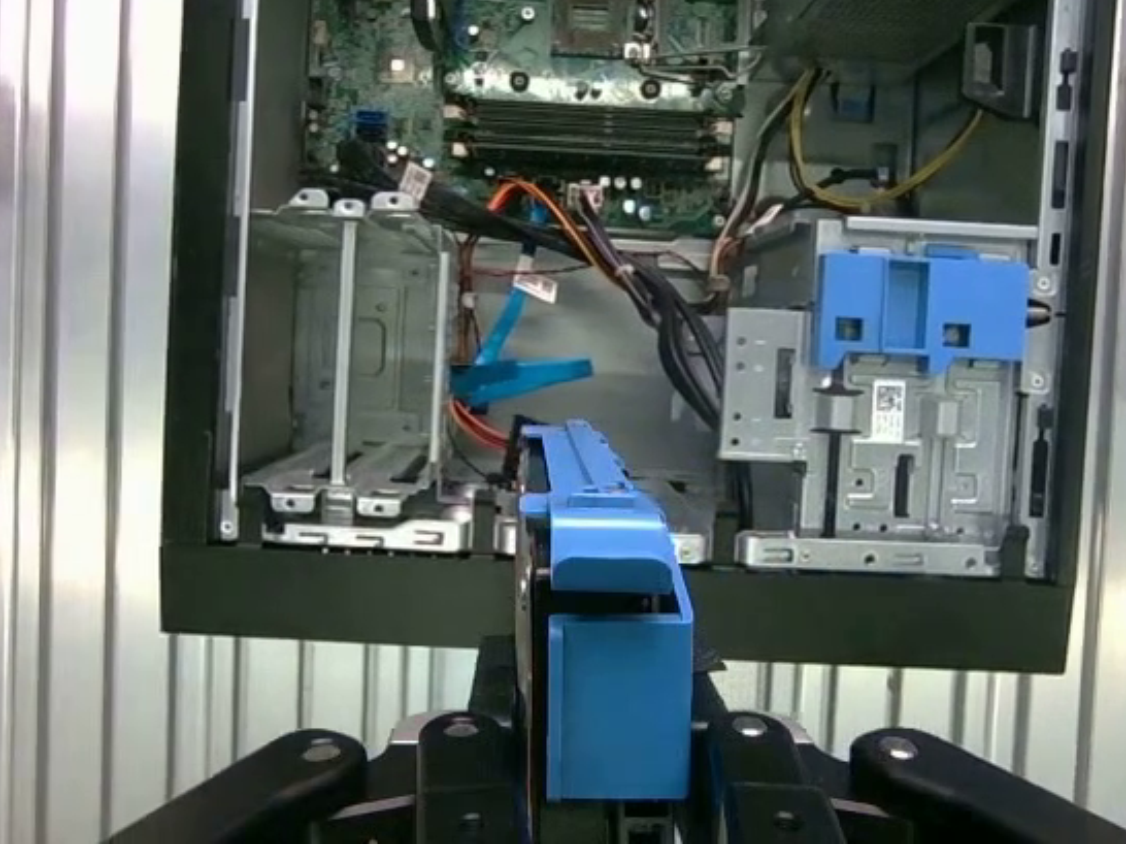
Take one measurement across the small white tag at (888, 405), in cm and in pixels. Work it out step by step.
Physical size ≈ 2.5 cm
Opposite edges: (886, 442), (890, 381)
Apparent size = √((890 - 886)² + (442 - 381)²) = 61 px
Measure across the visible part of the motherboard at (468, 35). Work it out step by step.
Physical size ≈ 24.6 cm
Opposite edges: (311, 29), (752, 46)
Apparent size = √((752 - 311)² + (46 - 29)²) = 441 px
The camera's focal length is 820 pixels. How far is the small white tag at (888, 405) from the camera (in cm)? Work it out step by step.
Depth = focal length × physical size / apparent size = 820 × 2.5 / 61 = 33.6 cm
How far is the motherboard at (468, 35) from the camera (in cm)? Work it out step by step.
Depth = focal length × physical size / apparent size = 820 × 24.6 / 441 = 45.7 cm
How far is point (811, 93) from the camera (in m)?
0.476
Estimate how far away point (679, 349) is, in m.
0.375
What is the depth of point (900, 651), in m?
0.321
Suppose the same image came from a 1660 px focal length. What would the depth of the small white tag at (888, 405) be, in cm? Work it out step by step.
Depth = focal length × physical size / apparent size = 1660 × 2.5 / 61 = 68.0 cm
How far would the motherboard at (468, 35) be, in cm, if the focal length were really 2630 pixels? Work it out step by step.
Depth = focal length × physical size / apparent size = 2630 × 24.6 / 441 = 146.7 cm
